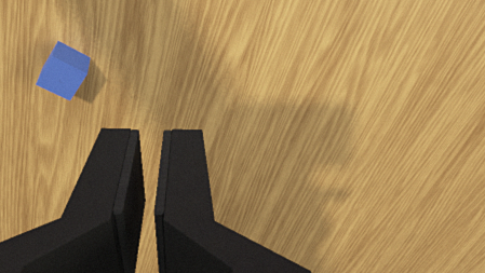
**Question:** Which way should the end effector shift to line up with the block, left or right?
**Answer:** left

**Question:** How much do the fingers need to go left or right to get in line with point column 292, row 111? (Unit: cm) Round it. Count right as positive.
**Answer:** +8

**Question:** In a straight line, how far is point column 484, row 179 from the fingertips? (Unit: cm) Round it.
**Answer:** 35

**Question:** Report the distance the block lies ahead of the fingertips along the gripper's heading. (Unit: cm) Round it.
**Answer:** 11

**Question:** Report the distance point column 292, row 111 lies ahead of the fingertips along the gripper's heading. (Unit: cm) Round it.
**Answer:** 14

